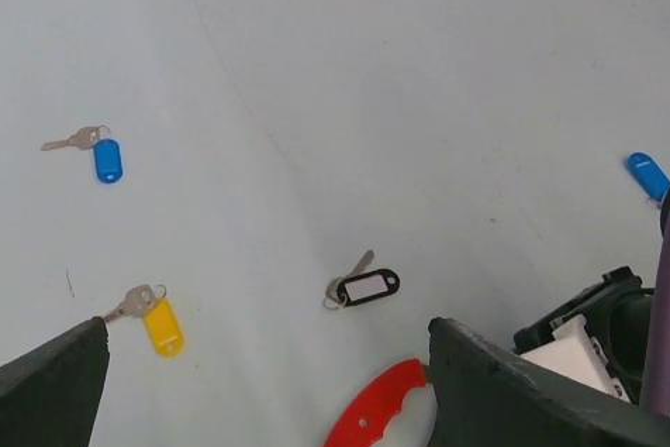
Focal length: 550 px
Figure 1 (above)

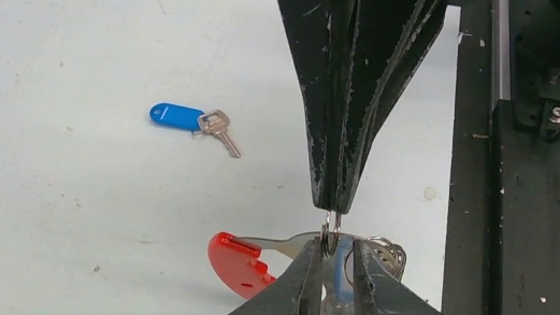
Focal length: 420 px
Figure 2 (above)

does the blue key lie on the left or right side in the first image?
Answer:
right
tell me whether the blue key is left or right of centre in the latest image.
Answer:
left
